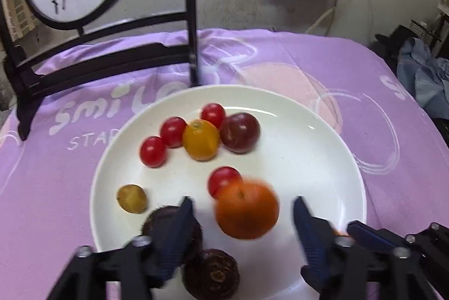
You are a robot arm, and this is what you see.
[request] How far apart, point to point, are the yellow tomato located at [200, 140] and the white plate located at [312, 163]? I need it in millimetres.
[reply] About 120 mm.
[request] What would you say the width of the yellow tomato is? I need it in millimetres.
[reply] Around 37 mm, I'd say.
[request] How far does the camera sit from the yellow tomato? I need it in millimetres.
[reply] Close to 189 mm.
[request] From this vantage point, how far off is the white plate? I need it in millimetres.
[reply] Approximately 214 mm.
